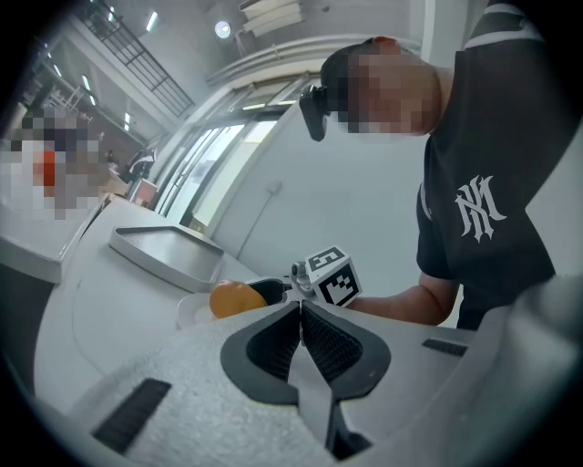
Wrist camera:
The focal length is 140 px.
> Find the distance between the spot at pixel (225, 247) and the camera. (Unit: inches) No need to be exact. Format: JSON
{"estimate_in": 37}
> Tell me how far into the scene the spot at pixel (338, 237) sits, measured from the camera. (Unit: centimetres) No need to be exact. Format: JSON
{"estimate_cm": 72}
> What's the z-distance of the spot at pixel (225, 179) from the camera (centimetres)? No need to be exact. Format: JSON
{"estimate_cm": 168}
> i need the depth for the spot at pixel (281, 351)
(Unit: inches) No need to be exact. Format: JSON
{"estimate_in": 3}
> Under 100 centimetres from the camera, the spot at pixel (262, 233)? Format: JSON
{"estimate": true}
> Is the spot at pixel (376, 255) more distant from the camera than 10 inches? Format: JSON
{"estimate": true}
